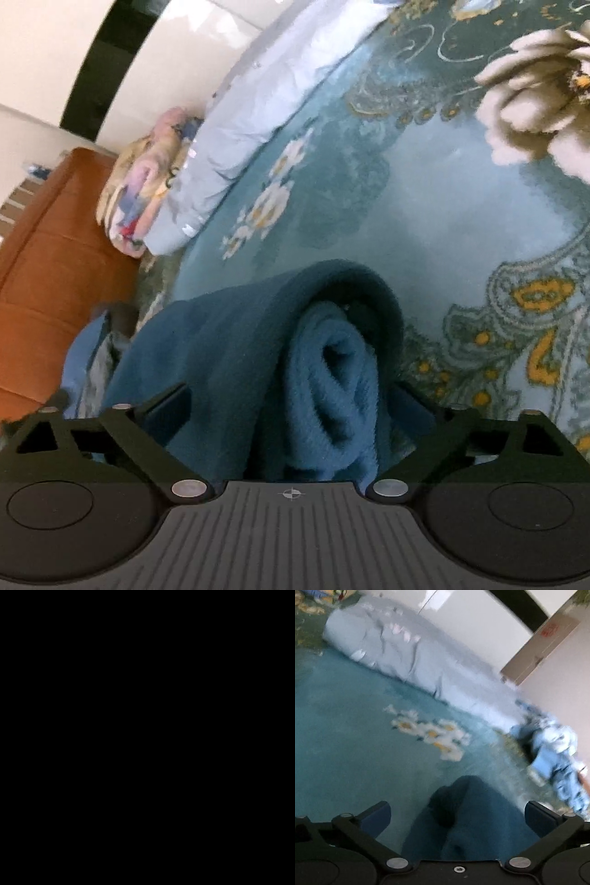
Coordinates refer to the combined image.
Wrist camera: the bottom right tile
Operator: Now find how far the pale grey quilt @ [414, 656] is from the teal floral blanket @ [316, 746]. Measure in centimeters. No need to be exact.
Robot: 36 centimeters.
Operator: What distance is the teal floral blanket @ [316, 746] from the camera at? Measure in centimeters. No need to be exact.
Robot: 24 centimeters.
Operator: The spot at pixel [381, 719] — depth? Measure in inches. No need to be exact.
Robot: 15 inches.
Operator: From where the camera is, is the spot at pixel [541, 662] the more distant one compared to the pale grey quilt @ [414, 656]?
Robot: Yes.
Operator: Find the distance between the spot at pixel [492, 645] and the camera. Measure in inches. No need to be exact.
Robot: 73 inches.
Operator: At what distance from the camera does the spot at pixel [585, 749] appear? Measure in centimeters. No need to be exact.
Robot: 202 centimeters.
